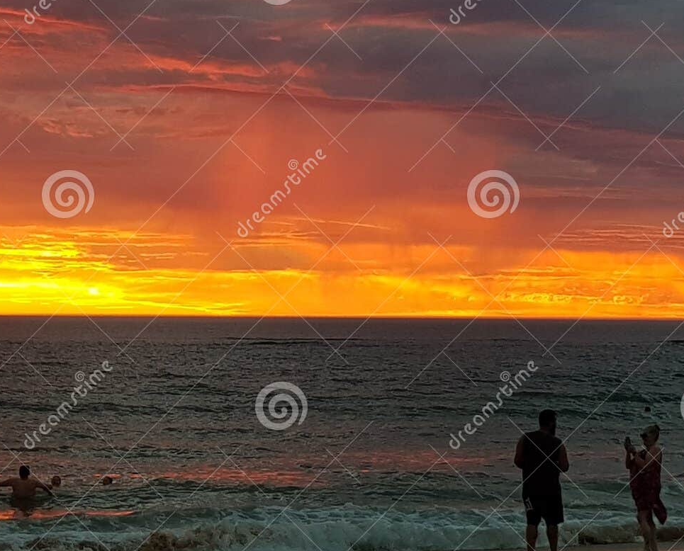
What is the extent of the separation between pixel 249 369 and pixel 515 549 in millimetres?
59822

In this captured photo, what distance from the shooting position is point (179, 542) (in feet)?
55.3

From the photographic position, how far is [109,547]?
661 inches

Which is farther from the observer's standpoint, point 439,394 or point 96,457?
point 439,394

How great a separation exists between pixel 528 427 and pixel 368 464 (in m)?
13.6

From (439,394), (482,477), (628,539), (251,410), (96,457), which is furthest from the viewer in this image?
(439,394)

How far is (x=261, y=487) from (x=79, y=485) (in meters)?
4.40

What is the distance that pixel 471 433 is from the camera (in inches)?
1485

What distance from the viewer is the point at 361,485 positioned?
2596cm

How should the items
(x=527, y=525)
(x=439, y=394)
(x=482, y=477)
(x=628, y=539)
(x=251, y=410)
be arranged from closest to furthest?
(x=527, y=525) → (x=628, y=539) → (x=482, y=477) → (x=251, y=410) → (x=439, y=394)

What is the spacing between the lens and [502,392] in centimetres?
5146

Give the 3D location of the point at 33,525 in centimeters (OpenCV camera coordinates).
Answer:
(-543, 442, 1867)

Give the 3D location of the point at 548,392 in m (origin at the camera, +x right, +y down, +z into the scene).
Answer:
(11.49, 6.50, 58.12)

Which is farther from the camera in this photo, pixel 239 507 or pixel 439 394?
pixel 439 394

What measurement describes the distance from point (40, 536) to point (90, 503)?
229 inches

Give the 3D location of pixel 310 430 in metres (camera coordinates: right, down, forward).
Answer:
(-1.22, 5.96, 40.39)

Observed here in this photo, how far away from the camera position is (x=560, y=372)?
3015 inches

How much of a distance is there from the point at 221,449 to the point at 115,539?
16.6 m

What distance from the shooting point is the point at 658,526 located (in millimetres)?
18176

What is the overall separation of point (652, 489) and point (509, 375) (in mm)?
59714

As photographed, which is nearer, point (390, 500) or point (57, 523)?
point (57, 523)

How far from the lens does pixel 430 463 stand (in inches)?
1203

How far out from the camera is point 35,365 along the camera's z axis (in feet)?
251
